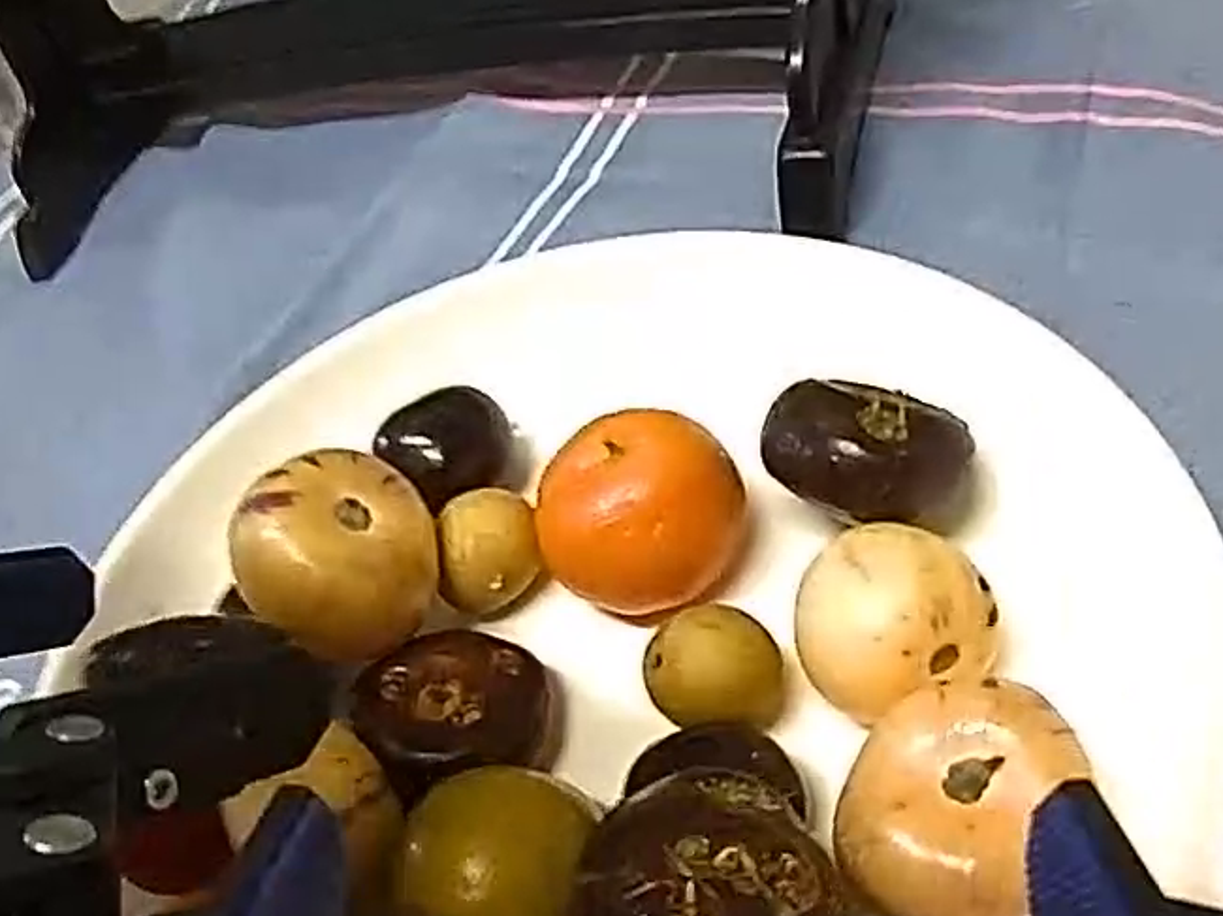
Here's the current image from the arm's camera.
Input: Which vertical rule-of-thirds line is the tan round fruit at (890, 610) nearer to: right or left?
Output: right
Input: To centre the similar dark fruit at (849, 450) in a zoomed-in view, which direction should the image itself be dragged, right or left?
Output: left
